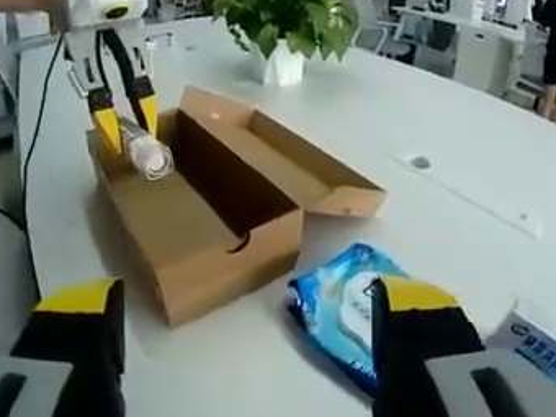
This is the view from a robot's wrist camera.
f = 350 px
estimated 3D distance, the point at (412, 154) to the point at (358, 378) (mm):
444
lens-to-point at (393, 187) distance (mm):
517
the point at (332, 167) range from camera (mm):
496
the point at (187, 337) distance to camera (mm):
310
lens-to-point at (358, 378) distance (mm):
270
